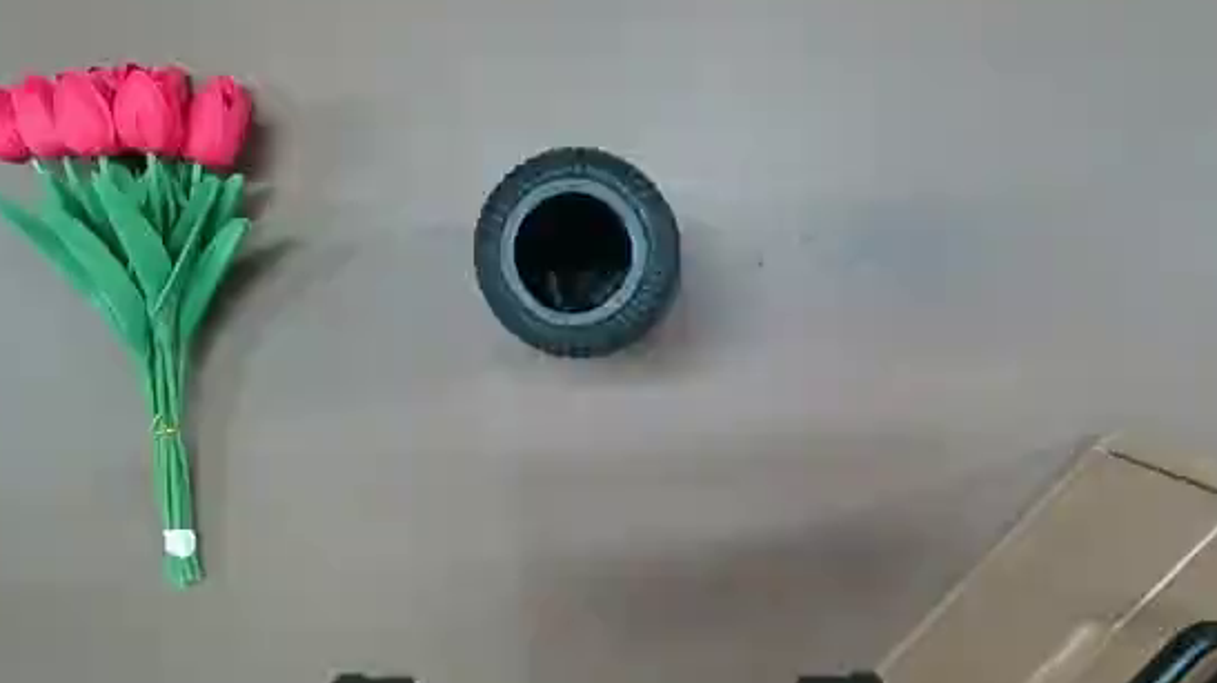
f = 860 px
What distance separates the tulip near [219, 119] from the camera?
0.507 m
